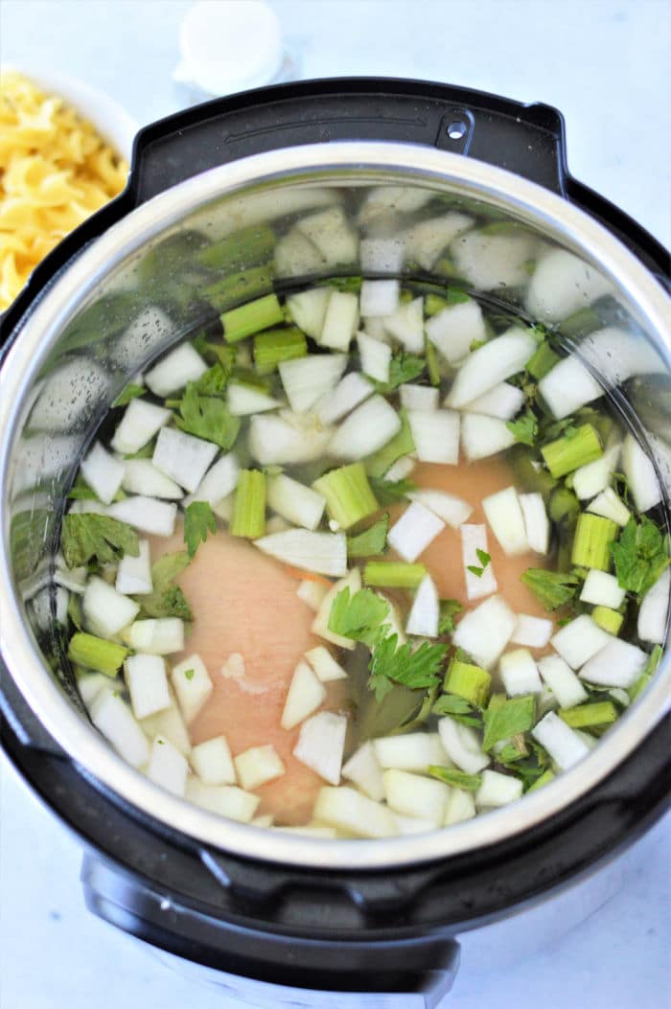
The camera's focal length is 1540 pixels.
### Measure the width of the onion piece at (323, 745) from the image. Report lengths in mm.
Around 16 mm.

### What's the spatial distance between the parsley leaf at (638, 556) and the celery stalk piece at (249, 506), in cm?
Around 13.4 cm.

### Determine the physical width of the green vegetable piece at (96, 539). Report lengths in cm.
Around 1.6 cm.

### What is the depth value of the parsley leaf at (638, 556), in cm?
Around 51.8 cm.

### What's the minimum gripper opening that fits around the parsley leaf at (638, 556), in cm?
Around 2.0 cm.

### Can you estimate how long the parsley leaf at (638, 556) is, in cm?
Around 2.8 cm.

